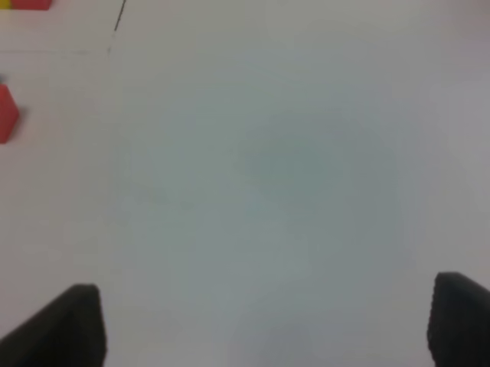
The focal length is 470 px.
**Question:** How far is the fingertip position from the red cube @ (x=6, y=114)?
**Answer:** 39.9 centimetres.

